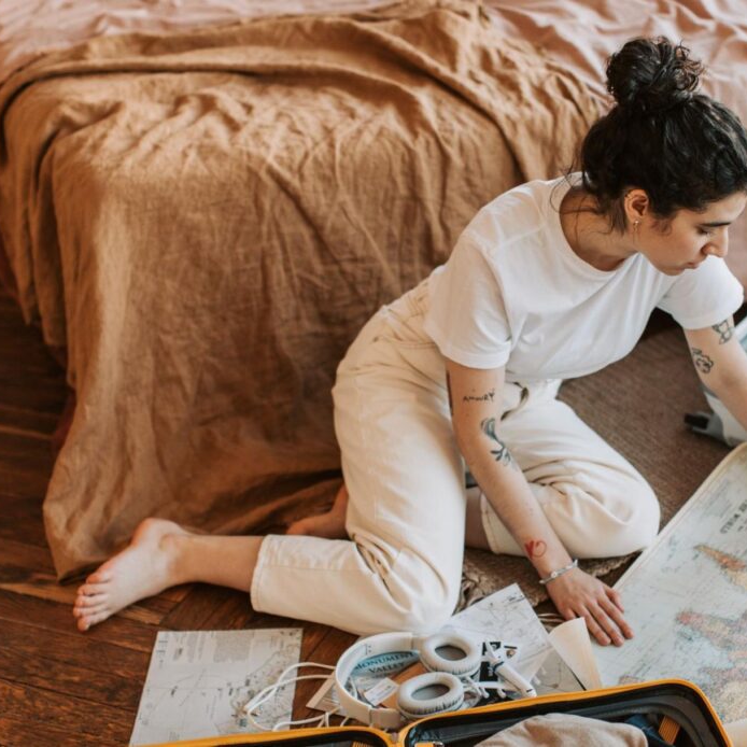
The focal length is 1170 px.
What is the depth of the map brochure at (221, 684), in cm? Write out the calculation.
Edges: (142, 688), (294, 685)
True size: about 19.6 cm
Size in pixels = sqrt((294 - 142)^2 + (688 - 685)^2) = 152 px
Distance = focal length * true size / size in pixels = 1170 * 19.6 / 152 = 150.9 cm
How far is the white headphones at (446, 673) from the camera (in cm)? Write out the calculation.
Edges: (334, 694), (515, 651)
True size: about 22.4 cm
Size in pixels = sqrt((515 - 334)^2 + (694 - 651)^2) = 186 px
Distance = focal length * true size / size in pixels = 1170 * 22.4 / 186 = 140.9 cm
